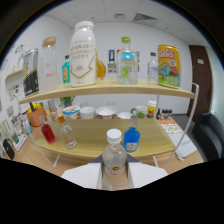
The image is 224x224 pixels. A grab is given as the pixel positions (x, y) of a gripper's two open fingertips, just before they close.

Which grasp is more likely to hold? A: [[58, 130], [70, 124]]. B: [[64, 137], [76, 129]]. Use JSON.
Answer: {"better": "A", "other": "misses"}

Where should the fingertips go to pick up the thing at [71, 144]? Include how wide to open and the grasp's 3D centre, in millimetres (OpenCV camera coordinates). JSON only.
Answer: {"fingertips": [[57, 130], [71, 125]], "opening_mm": 41, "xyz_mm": [-124, 40, 200]}

